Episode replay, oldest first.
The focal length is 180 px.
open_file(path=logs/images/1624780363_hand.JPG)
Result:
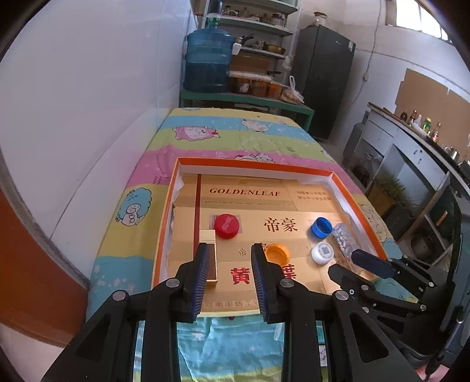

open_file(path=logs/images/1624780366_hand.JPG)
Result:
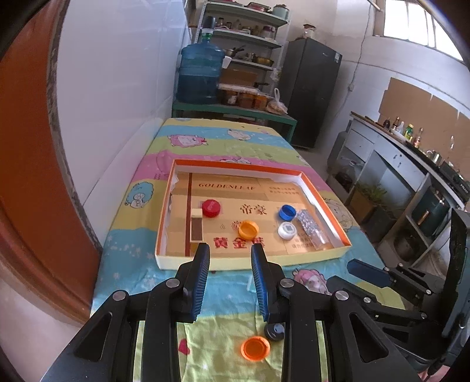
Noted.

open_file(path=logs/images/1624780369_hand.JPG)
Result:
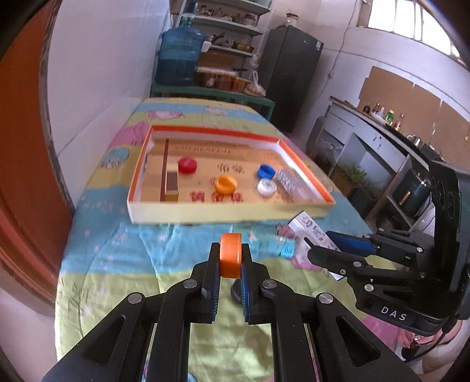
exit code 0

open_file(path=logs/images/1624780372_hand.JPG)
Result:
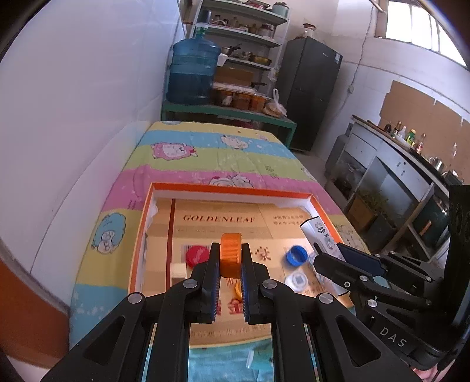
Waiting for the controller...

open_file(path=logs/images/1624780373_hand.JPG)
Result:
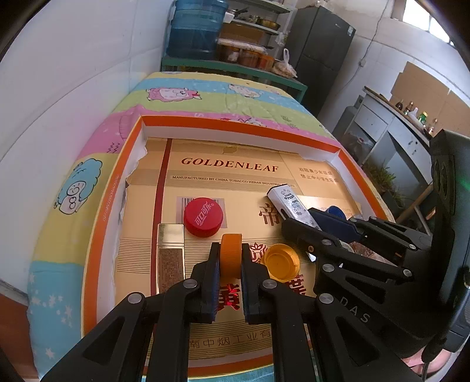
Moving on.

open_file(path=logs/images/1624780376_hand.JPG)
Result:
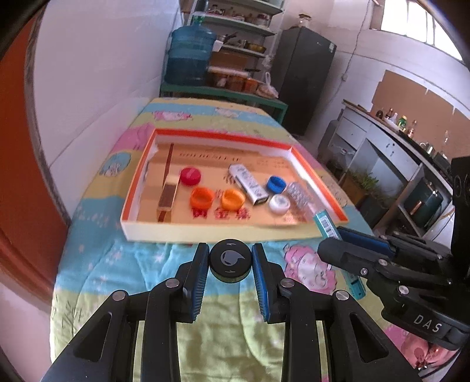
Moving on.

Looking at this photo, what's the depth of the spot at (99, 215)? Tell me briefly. 18.1 cm or so.
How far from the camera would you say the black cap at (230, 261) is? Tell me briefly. The camera is 11.3 cm from the black cap at (230, 261).
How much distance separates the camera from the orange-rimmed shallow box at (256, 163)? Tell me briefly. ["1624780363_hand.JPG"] The depth is 30.2 cm.
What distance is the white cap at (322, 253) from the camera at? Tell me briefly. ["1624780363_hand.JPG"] It's about 20.1 cm away.
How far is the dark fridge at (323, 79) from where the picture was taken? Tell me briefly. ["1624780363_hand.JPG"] I'd say 151.2 cm.
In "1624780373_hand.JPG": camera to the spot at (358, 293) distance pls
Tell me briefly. The spot at (358, 293) sits about 6.1 cm away.
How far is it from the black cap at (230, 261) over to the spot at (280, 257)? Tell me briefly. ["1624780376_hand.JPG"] My estimate is 11.1 cm.
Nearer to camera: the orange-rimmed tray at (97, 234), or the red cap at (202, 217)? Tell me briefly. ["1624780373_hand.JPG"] The orange-rimmed tray, by the look of it.
